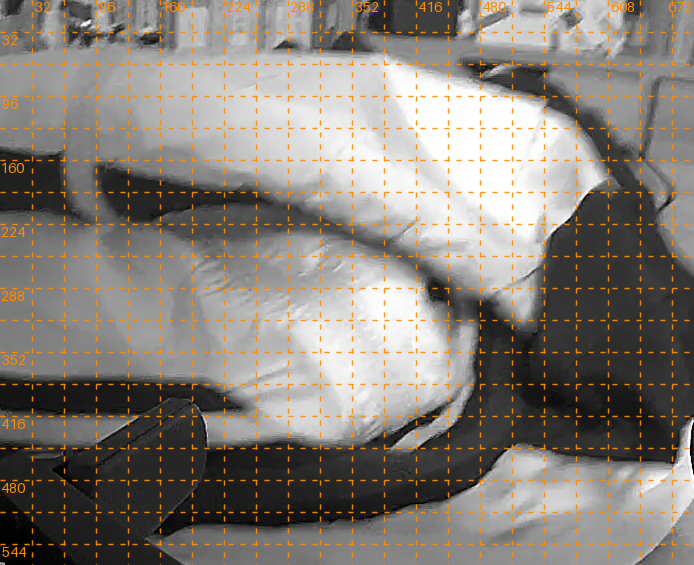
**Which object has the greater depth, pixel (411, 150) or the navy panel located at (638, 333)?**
Pixel (411, 150).

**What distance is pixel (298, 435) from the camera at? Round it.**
0.20 meters.

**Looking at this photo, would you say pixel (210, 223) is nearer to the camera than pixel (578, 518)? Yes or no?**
No.

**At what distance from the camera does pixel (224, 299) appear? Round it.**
0.24 meters.

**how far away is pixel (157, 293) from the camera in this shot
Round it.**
0.27 meters.

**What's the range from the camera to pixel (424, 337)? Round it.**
0.23 meters.

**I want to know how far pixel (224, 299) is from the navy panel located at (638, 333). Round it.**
0.13 meters.

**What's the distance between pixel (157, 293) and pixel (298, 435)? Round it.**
0.09 meters.

